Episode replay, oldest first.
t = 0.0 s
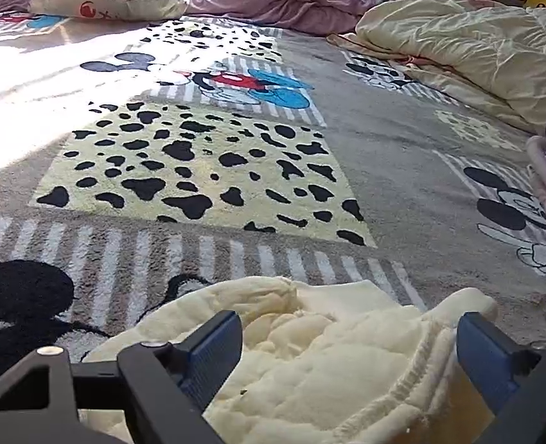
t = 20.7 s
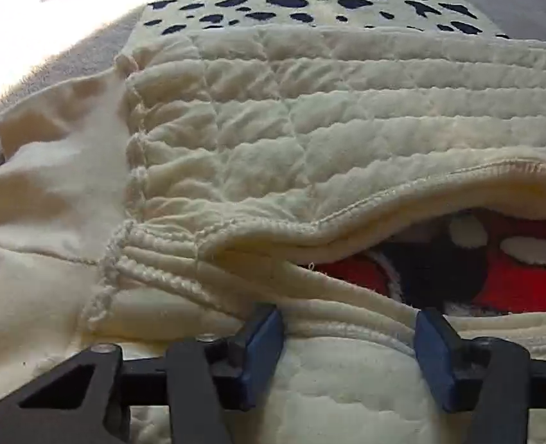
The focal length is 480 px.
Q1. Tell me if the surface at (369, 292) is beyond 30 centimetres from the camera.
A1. No

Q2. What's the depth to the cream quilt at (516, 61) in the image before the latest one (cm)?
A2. Roughly 88.6 centimetres

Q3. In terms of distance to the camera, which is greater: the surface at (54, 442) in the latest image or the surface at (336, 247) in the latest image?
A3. The surface at (336, 247) in the latest image

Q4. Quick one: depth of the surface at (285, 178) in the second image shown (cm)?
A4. Roughly 18.3 centimetres

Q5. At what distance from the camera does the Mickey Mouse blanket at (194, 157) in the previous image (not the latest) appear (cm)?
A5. Roughly 47.6 centimetres

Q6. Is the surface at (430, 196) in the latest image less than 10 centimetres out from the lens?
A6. No

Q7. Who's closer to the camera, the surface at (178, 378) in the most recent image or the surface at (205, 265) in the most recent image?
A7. The surface at (178, 378) in the most recent image

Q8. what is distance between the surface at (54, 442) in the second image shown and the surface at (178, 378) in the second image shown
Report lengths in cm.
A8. Roughly 2.9 centimetres

